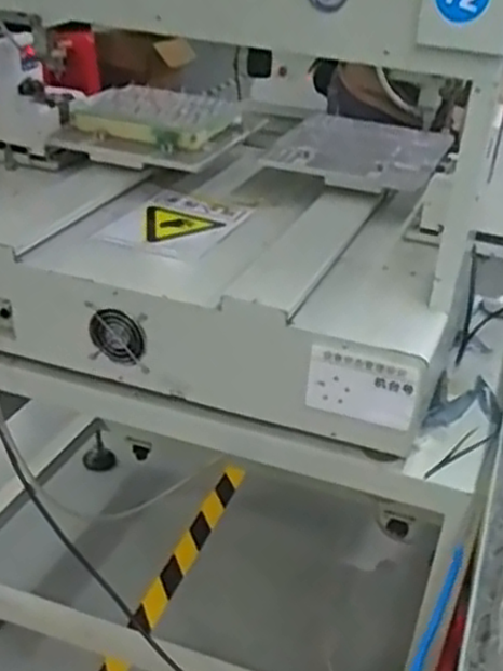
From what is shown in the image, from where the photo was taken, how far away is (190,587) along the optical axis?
1.63 meters

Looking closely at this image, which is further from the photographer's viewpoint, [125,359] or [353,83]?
[353,83]

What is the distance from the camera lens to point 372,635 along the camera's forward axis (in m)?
1.50

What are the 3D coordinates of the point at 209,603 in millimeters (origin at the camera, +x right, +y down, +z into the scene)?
(-89, 571, 1608)

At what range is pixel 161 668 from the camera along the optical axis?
52.42 inches

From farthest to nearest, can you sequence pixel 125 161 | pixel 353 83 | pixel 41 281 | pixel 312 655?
1. pixel 353 83
2. pixel 312 655
3. pixel 125 161
4. pixel 41 281

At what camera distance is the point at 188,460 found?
1862 millimetres

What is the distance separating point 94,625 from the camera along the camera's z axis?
1.38 m

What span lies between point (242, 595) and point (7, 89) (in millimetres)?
1038

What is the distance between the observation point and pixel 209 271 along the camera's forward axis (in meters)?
0.95

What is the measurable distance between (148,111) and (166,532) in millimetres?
951

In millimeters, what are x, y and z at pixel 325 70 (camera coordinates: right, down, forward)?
(168, -577, 1853)

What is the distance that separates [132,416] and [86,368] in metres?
0.10

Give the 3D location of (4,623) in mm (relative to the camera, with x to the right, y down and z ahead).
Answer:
(-459, 538, 1414)

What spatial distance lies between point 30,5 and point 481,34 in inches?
23.50

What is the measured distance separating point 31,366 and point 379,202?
21.95 inches

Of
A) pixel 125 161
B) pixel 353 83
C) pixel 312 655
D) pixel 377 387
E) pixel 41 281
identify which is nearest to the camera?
pixel 377 387

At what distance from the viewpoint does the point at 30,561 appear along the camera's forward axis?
1.56 m

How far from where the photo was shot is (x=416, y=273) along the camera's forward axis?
100.6cm

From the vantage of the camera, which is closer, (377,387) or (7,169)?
(377,387)

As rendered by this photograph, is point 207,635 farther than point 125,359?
Yes

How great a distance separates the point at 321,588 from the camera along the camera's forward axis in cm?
160.3

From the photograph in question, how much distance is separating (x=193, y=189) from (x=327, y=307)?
461 millimetres
